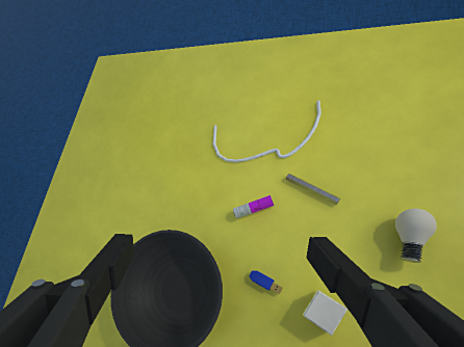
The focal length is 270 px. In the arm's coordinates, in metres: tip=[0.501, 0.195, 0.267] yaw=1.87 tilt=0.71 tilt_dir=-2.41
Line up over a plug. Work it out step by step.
Plug: at (264, 281)
Where the gripper would land if it went straight down: (263, 268)
Error right in the image ≈ 0.003 m
Error up in the image ≈ -0.015 m
Image right, in the arm's axes = (cos(yaw), sin(yaw)) = (cos(1.87), sin(1.87)) = (-0.295, 0.956)
Image up, in the arm's axes = (-sin(yaw), cos(yaw)) = (-0.956, -0.295)
Move = error right · image right + error up · image up = 0.003 · (-0.295, 0.956) + (-0.015) · (-0.956, -0.295) = (0.013, 0.007) m
Goal = tip + move = (0.501, 0.195) + (0.013, 0.007) = (0.514, 0.202) m
Length of the move = √(0.013² + 0.007²) = 0.015 m
Lined up to begin with (within 0.02 m)? 0.015 < 0.02, so yes
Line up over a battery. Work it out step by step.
Battery: at (253, 206)
Where the gripper would land if it went straight down: (263, 268)
Error right in the image ≈ -0.006 m
Error up in the image ≈ 0.074 m
Image right, in the arm's axes = (cos(yaw), sin(yaw)) = (cos(1.87), sin(1.87)) = (-0.295, 0.956)
Image up, in the arm's axes = (-sin(yaw), cos(yaw)) = (-0.956, -0.295)
Move = error right · image right + error up · image up = -0.006 · (-0.295, 0.956) + 0.074 · (-0.956, -0.295) = (-0.069, -0.028) m
Goal = tip + move = (0.501, 0.195) + (-0.069, -0.028) = (0.432, 0.167) m
Length of the move = √((-0.069)² + (-0.028)²) = 0.074 m
Lined up to begin with (within 0.02 m)? 0.074 ≥ 0.02, so no
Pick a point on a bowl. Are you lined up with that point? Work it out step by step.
Bowl: at (167, 295)
Where the gripper would land if it went straight down: (263, 268)
Error right in the image ≈ -0.123 m
Error up in the image ≈ -0.032 m
Image right, in the arm's axes = (cos(yaw), sin(yaw)) = (cos(1.87), sin(1.87)) = (-0.295, 0.956)
Image up, in the arm's axes = (-sin(yaw), cos(yaw)) = (-0.956, -0.295)
Move = error right · image right + error up · image up = -0.123 · (-0.295, 0.956) + (-0.032) · (-0.956, -0.295) = (0.067, -0.108) m
Goal = tip + move = (0.501, 0.195) + (0.067, -0.108) = (0.568, 0.087) m
Length of the move = √(0.067² + (-0.108)²) = 0.127 m
Lined up (within 0.02 m)? 0.127 ≥ 0.02, so no
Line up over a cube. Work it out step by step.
Cube: at (325, 312)
Where the gripper would land if it went straight down: (263, 268)
Error right in the image ≈ 0.062 m
Error up in the image ≈ -0.044 m
Image right, in the arm's axes = (cos(yaw), sin(yaw)) = (cos(1.87), sin(1.87)) = (-0.295, 0.956)
Image up, in the arm's axes = (-sin(yaw), cos(yaw)) = (-0.956, -0.295)
Move = error right · image right + error up · image up = 0.062 · (-0.295, 0.956) + (-0.044) · (-0.956, -0.295) = (0.024, 0.072) m
Goal = tip + move = (0.501, 0.195) + (0.024, 0.072) = (0.525, 0.267) m
Length of the move = √(0.024² + 0.072²) = 0.076 m
Lined up to begin with (within 0.02 m)? 0.076 ≥ 0.02, so no
